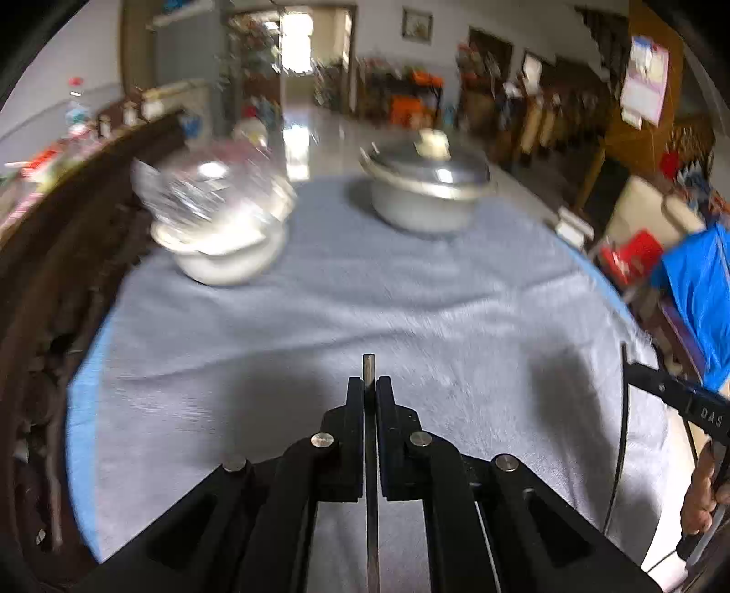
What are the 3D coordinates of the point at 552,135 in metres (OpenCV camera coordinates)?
(2.193, -2.067, 2.213)

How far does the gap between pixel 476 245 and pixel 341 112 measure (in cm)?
446.8

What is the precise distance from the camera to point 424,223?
1.324 feet

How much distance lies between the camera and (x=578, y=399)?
252 mm

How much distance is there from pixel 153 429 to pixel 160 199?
0.24 meters

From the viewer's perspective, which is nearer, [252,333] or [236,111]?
[252,333]

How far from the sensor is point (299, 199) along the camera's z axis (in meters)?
0.48

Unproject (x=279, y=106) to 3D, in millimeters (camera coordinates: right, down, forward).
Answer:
(-1252, -3050, 3181)

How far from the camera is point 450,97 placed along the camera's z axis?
341.2 centimetres

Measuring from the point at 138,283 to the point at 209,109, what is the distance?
2207 mm

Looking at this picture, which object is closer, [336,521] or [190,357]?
[336,521]

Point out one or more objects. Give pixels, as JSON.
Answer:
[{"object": "thin dark chopstick", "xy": [368, 370]}]

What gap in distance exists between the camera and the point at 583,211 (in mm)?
1634

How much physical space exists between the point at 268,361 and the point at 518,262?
396mm

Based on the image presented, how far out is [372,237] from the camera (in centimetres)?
40.9

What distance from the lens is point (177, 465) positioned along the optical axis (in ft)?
0.60

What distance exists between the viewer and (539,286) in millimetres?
374
